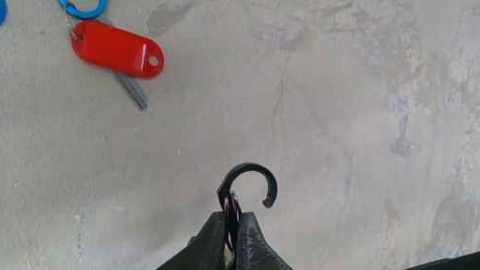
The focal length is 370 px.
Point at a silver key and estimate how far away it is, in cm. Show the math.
Position in the image: (129, 84)
Endpoints: (122, 74), (147, 107)
Size in the image = sqrt((147 - 122)^2 + (107 - 74)^2) = 41 px
True size ≈ 2.1 cm
Depth = focal length * true size / size in the image = 370 * 2.1 / 41 = 19.0 cm
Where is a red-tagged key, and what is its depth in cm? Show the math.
Position in the image: (103, 45)
Endpoints: (72, 35), (163, 65)
Size in the image = sqrt((163 - 72)^2 + (65 - 35)^2) = 96 px
True size ≈ 4.8 cm
Depth = focal length * true size / size in the image = 370 * 4.8 / 96 = 18.5 cm
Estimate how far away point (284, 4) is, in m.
0.263
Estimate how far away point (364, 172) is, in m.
0.320
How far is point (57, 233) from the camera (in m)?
0.181
